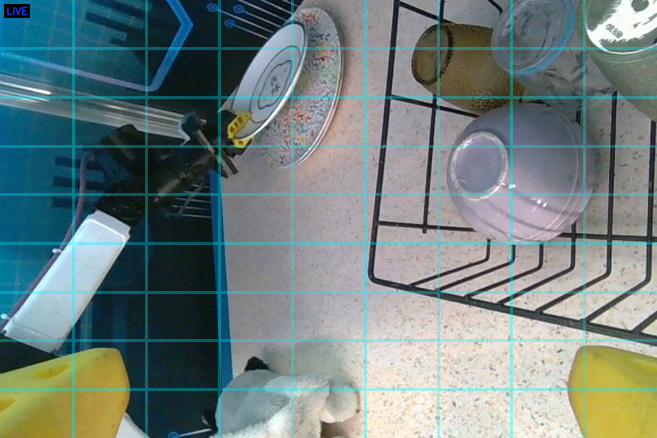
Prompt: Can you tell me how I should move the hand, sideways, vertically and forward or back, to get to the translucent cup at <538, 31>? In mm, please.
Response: 128 right / 47 up / 245 forward

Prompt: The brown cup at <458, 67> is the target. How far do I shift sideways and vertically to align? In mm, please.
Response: 90 right / 15 up

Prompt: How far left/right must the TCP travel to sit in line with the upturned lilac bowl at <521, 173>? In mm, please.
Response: 124 right

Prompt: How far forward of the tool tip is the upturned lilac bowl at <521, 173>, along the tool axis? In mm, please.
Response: 220

